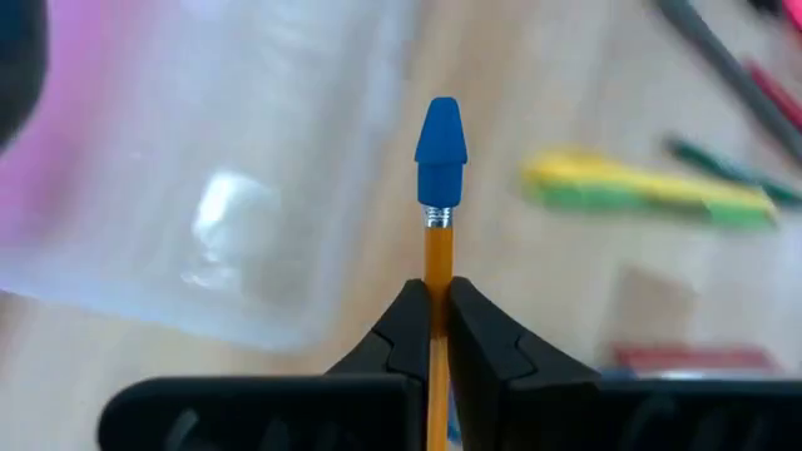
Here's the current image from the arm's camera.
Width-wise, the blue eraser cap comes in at 11 mm.
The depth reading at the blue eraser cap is 91 mm.
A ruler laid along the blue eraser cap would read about 25 mm.
